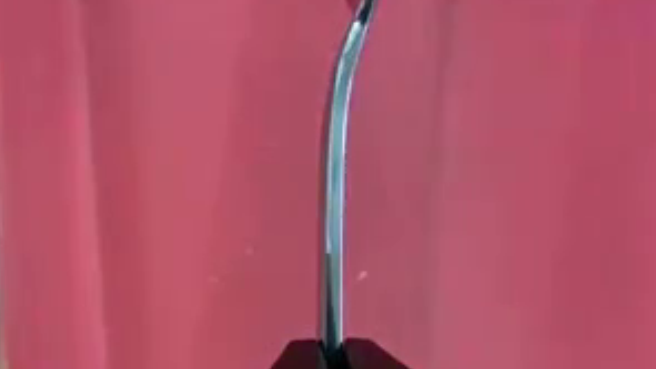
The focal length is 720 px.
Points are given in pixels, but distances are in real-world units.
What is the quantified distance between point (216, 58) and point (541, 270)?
0.323 feet

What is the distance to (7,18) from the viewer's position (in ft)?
0.527

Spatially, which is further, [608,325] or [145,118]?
[608,325]

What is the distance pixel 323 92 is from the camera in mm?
180

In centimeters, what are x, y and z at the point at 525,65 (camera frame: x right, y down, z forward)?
(5.0, -3.0, 19.4)

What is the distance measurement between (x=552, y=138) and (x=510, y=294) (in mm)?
42

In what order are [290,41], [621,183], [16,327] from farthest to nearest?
1. [621,183]
2. [290,41]
3. [16,327]

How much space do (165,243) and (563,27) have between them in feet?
0.381

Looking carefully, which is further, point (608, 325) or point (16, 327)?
point (608, 325)

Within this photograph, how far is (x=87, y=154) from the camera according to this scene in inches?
6.44

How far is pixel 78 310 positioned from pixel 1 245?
0.074 feet

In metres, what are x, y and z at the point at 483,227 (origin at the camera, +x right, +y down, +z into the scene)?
(0.039, 0.011, 0.189)

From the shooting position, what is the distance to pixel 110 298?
16.3cm

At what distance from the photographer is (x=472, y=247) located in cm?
18.7

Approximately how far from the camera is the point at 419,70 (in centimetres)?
18.7

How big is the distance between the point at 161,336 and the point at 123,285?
1.5 cm

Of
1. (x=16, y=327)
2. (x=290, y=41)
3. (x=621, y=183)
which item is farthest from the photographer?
(x=621, y=183)

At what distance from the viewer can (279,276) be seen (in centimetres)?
17.4

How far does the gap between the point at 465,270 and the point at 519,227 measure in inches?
0.72

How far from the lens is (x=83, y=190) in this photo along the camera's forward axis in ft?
0.534

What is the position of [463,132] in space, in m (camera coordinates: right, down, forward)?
(0.034, -0.013, 0.189)

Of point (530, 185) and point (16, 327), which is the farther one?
point (530, 185)

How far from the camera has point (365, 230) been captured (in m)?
0.181
